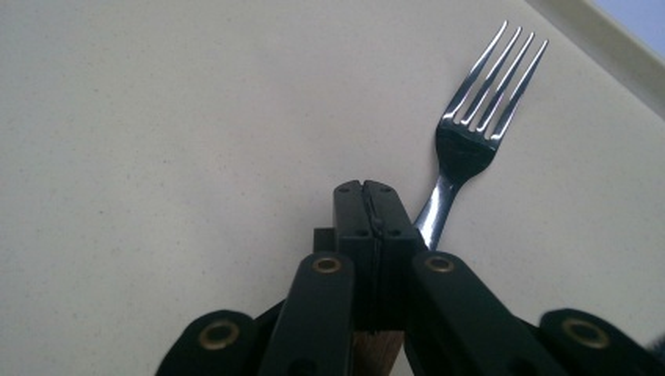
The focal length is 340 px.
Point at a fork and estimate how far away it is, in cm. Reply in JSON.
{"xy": [468, 140], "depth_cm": 13.1}
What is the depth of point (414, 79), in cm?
14.2
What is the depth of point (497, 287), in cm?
11.0
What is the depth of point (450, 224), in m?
0.118
